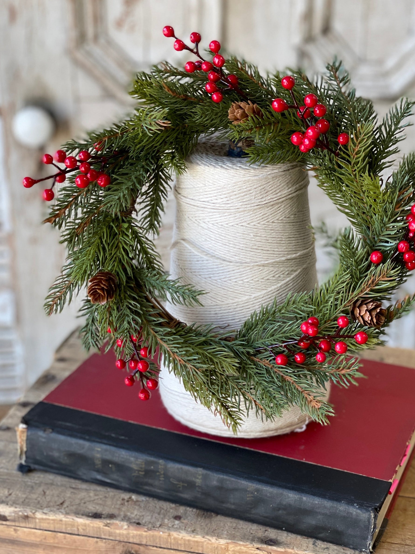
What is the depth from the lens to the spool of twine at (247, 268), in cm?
55.5
